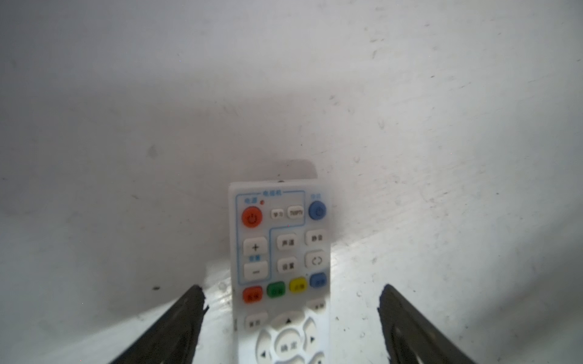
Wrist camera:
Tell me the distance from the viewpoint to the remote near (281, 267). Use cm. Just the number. 9.2
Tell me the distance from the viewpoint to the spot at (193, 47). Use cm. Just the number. 9.0
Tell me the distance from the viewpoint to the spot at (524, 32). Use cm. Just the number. 14.3
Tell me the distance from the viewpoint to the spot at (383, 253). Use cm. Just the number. 13.3
